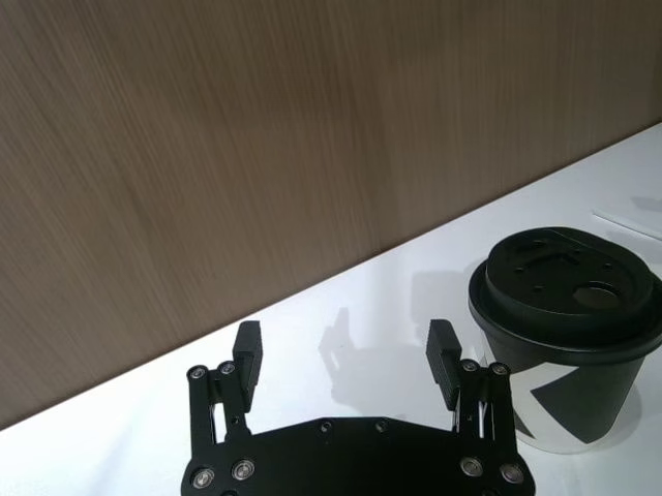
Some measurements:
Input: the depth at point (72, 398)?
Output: 35 centimeters
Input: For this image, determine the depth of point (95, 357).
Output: 35 centimeters
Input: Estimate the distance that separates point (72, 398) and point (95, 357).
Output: 4 centimeters
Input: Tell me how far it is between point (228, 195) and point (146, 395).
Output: 18 centimeters
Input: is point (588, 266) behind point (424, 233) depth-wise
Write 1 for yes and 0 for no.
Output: 0
